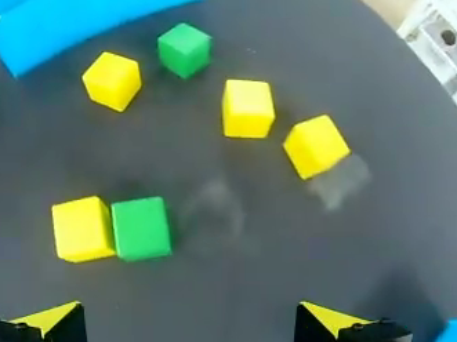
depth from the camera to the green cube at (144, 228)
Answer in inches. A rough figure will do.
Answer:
About 6 inches.
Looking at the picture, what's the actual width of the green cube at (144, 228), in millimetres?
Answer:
Close to 30 millimetres.
